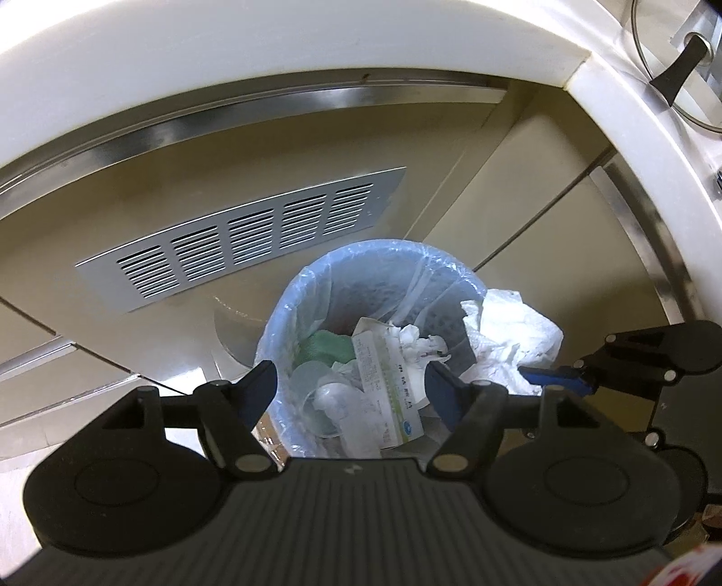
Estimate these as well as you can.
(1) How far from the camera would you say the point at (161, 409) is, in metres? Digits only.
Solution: 0.080
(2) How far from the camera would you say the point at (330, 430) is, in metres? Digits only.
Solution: 0.316
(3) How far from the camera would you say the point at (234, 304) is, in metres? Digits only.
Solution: 0.304
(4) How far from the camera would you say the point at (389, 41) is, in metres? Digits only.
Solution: 0.095
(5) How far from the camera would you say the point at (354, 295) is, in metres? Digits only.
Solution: 0.362
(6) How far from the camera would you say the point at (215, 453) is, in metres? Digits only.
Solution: 0.065
